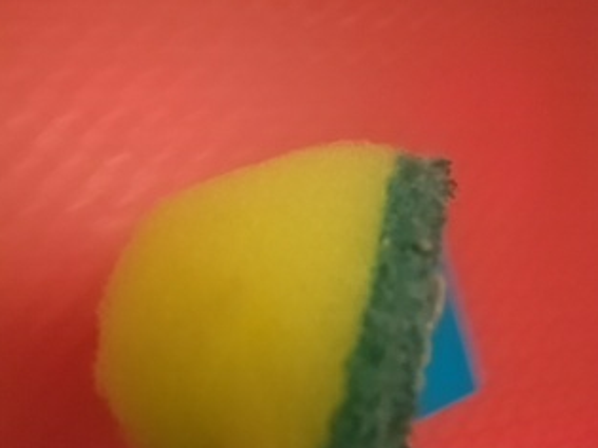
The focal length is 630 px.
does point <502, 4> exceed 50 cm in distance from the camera no
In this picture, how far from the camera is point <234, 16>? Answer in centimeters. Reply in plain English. The depth is 18.7 cm.
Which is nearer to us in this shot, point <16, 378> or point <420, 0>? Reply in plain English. Looks like point <16, 378>.
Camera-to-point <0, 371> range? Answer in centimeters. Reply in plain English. It's 16.4 cm away.
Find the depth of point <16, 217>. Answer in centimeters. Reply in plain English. 16.6 cm or so.
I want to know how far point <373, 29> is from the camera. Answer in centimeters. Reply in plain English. 20.2 cm from the camera.
